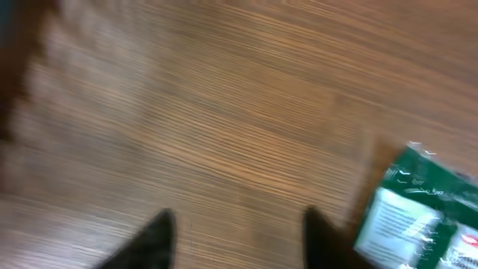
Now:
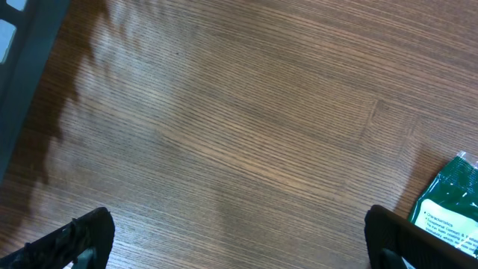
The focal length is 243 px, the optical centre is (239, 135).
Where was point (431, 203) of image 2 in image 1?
[386, 192]
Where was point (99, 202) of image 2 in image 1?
[57, 206]
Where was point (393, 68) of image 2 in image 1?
[350, 63]
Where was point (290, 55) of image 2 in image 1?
[250, 52]
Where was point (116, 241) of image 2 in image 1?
[76, 246]
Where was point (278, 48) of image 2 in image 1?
[238, 45]
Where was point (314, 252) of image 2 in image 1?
[279, 245]
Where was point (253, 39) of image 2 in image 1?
[212, 35]
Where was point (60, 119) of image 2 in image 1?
[9, 121]
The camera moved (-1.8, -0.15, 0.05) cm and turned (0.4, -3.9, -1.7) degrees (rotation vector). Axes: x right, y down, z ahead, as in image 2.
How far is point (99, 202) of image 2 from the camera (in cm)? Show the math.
In image 1: (57, 206)
Lens distortion: small
Without the rotation = (57, 206) rotated by (-0.4, 3.9, 1.7) degrees = (79, 200)
Parallax in x = 79 - 99 = -20 px
Pixels from centre = 79 - 239 = -160 px
Depth = (focal length * move right - pixels from centre * move ahead) / parallax = (243 * (-1.8) - (-160) * 0.05) / (-20) = (-437.4 - (-8)) / (-20) = -429.4 / (-20) = 21.5 cm
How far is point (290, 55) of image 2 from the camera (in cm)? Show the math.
In image 1: (250, 52)
Lens distortion: small
Without the rotation = (250, 52) rotated by (-0.4, 3.9, 1.7) degrees = (269, 54)
Parallax in x = 269 - 290 = -21 px
Pixels from centre = 269 - 239 = 30 px
Depth = (focal length * move right - pixels from centre * move ahead) / parallax = (243 * (-1.8) - 30 * 0.05) / (-21) = (-437.4 - 1.5) / (-21) = -438.9 / (-21) = 20.9 cm
